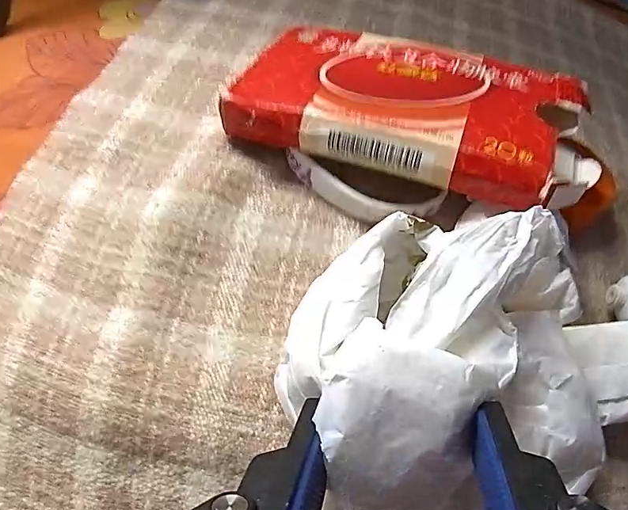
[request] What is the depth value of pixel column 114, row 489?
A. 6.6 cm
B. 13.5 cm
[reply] B. 13.5 cm
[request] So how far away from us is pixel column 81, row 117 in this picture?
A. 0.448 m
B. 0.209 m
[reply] B. 0.209 m
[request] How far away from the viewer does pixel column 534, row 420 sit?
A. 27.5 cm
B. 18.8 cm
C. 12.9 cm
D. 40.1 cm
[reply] C. 12.9 cm
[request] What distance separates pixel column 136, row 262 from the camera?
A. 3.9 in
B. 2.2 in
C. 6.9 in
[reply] C. 6.9 in
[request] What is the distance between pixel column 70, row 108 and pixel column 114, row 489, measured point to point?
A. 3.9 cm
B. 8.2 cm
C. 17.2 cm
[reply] C. 17.2 cm
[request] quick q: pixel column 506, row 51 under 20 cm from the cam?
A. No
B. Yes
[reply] A. No
